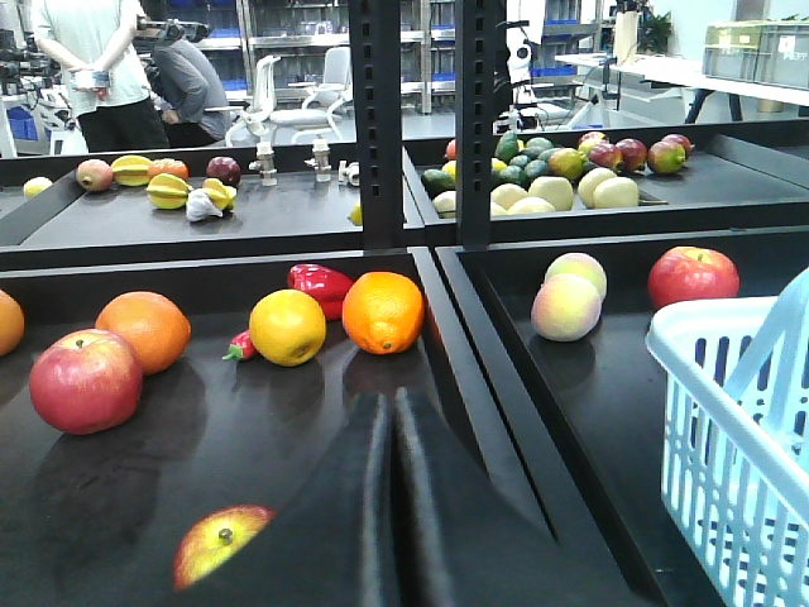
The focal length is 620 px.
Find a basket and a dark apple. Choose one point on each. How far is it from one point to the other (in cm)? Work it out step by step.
Basket: pixel (754, 445), depth ~ 31.1 cm
Dark apple: pixel (85, 382), depth ~ 55.9 cm
Difference across the image ~ 45.0 cm
Depth difference = 55.9 - 31.1 = 24.8 cm
Total distance = sqrt(difference across the image**2 + depth difference**2) = sqrt(45.0**2 + 24.8**2) = 51.4 cm
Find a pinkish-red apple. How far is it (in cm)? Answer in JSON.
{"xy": [218, 536], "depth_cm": 36.6}
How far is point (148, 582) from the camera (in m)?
0.434
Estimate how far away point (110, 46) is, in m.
2.682
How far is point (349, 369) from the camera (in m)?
0.689
